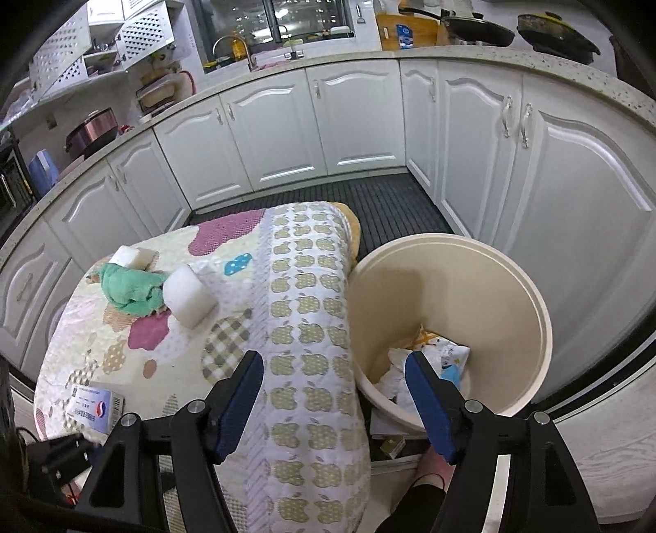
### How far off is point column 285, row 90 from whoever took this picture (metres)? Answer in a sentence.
I'd say 0.945 meters.

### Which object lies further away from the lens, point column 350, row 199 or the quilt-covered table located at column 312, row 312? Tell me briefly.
Point column 350, row 199, by depth.

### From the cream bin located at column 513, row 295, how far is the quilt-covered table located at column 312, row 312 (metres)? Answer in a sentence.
The distance is about 0.281 meters.

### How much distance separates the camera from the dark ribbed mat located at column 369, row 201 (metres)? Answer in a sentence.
Its depth is about 1.206 meters.

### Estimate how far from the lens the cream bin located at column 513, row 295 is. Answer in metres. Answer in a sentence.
That's 0.284 meters.

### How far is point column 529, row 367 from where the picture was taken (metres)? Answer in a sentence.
It's 0.216 meters away.

